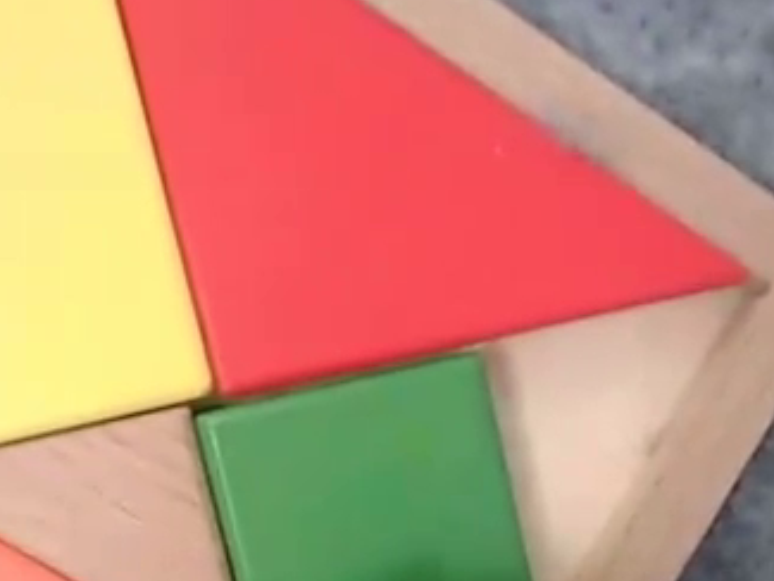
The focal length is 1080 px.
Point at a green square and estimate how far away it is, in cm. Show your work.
Position in the image: (365, 491)
Edge pixels: (228, 553), (511, 488)
Span in the image = √((511 − 228)² + (553 − 488)²) = 290 px
True span ≈ 3.5 cm
Depth = focal length × true span ÷ span in the image = 1080 × 3.5 ÷ 290 = 13.0 cm
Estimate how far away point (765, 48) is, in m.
0.147
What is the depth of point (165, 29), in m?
0.125
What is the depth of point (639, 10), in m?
0.144
